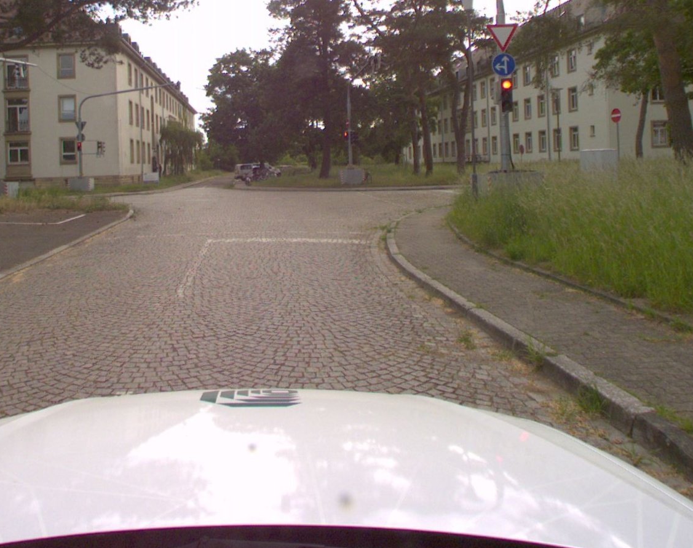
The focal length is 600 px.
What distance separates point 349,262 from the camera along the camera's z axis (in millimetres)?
9970

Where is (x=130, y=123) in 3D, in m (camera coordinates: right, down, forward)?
(-19.29, -12.99, 49.53)

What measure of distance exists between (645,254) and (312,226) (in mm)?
9595

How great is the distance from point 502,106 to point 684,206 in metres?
68.8

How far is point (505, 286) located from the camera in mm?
7405

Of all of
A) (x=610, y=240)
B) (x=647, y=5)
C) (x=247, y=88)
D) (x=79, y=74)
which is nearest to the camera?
(x=610, y=240)

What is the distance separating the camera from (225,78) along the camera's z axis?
55.7 m

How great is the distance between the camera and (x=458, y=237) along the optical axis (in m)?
11.7

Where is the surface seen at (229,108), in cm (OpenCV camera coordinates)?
(-1094, -1488, 5254)

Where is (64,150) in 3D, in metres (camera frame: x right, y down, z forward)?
(-24.42, -10.15, 47.38)

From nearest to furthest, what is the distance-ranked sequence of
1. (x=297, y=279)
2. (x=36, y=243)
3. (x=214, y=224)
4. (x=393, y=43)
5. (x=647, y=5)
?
(x=297, y=279)
(x=36, y=243)
(x=214, y=224)
(x=647, y=5)
(x=393, y=43)

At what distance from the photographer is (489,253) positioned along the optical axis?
382 inches

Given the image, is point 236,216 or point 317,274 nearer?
point 317,274

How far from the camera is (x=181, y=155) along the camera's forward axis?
64.4m

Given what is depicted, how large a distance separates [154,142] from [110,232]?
51.7m

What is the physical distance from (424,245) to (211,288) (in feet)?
15.3

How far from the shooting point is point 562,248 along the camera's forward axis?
25.9 feet

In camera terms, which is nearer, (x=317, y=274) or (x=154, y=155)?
(x=317, y=274)

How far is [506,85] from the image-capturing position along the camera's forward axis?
229 ft

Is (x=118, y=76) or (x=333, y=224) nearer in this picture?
(x=333, y=224)

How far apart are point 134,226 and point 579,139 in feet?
163

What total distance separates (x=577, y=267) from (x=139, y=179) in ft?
172

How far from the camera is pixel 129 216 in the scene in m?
18.3
